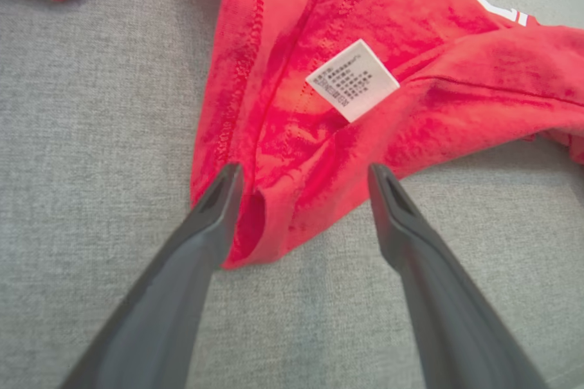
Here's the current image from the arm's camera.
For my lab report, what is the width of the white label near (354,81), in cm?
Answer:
2.5 cm
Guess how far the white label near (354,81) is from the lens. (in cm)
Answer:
12.5 cm
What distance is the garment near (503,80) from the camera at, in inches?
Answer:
5.7 in
